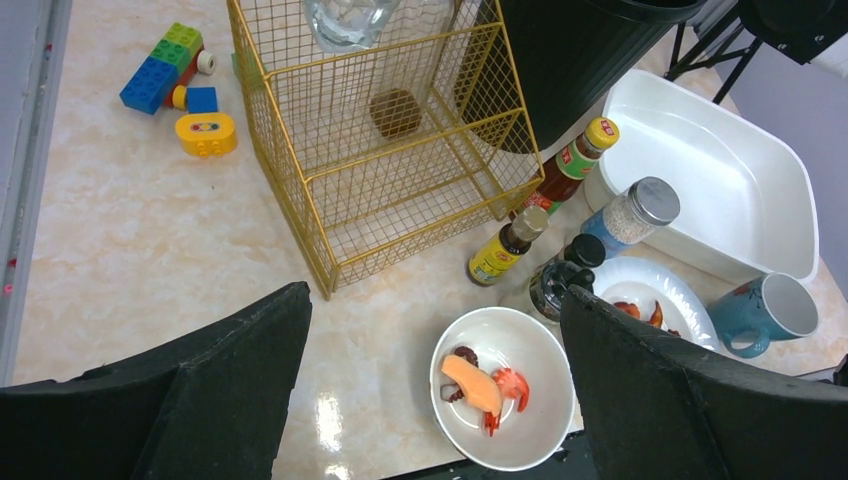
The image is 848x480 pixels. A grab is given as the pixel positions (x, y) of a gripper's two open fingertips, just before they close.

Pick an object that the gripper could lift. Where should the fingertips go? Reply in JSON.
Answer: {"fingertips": [[502, 216], [536, 251]]}

